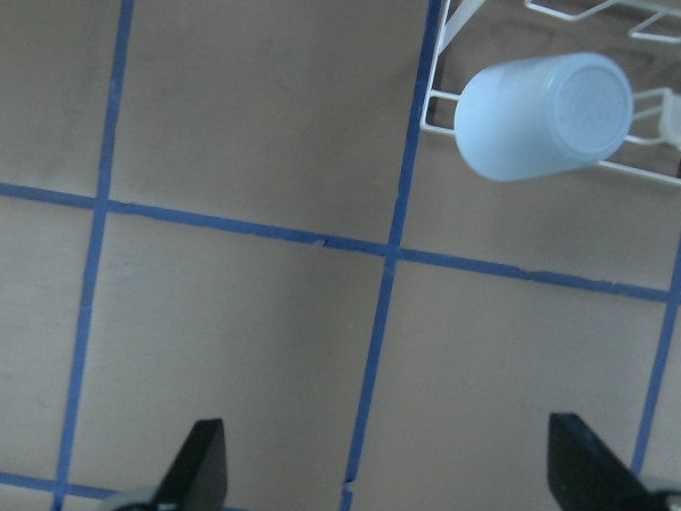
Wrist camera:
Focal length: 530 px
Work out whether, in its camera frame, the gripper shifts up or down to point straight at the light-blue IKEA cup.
Up.
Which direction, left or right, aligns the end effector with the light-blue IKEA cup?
Right.
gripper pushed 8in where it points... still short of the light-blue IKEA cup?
No.
